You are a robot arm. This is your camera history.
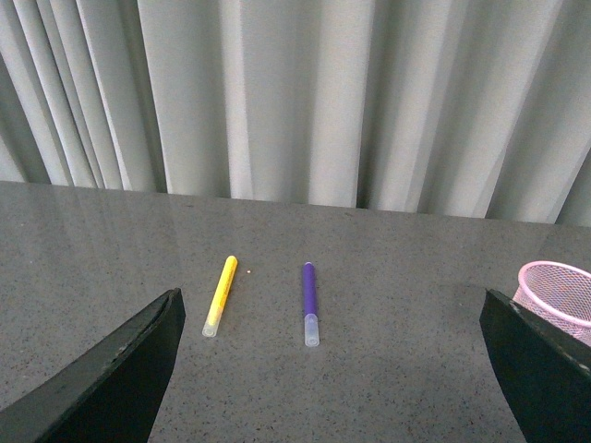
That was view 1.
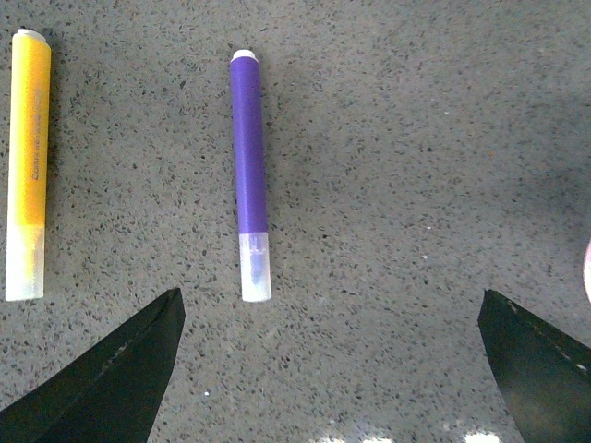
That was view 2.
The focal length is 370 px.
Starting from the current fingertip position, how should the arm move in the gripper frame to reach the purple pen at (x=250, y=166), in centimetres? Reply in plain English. The three-part move needed to put the fingertips on the purple pen at (x=250, y=166) is 3.2cm to the left, 0.0cm up and 10.5cm forward.
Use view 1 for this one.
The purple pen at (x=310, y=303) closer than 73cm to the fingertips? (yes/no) Yes
